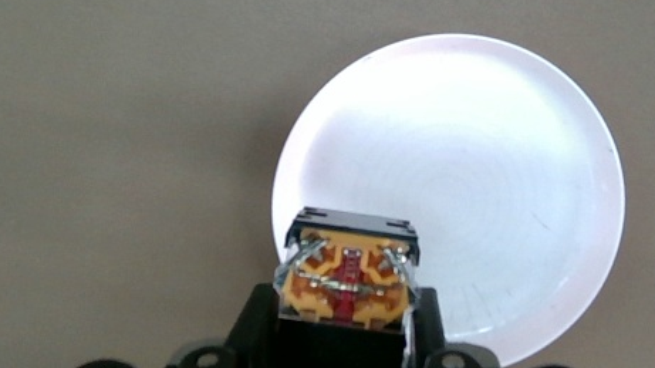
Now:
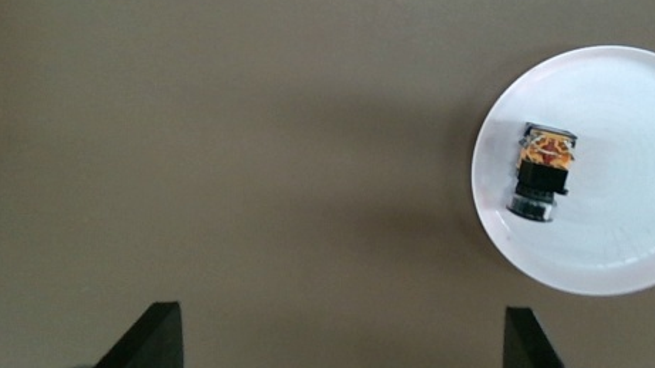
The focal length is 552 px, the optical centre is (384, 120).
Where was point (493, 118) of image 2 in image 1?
[311, 122]
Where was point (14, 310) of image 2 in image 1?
out of view
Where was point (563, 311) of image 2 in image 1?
out of view
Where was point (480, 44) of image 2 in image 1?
[304, 18]
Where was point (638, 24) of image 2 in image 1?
[514, 14]
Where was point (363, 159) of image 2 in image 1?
[127, 165]
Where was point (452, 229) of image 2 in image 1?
[248, 272]
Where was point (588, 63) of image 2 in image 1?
[445, 57]
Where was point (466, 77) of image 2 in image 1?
[281, 62]
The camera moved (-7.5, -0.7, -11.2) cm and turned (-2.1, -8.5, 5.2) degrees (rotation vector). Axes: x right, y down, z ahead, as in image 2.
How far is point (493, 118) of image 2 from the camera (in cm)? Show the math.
In image 1: (311, 122)
Lens distortion: small
Without the rotation = (311, 122) rotated by (2.1, 8.5, -5.2) degrees = (393, 105)
Shift in x = 393 - 493 = -100 px
Pixels from centre = 393 - 384 = 9 px
Depth = (focal length · move right - pixels from centre · move ahead) / shift = (552 · (-7.5) - 9 · (-11.2)) / (-100) = (-4140 - (-100.8)) / (-100) = -4039.2 / (-100) = 40.4 cm
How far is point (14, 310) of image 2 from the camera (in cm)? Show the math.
In image 1: out of view, so can't triangulate
Depth ≈ 48.4 cm
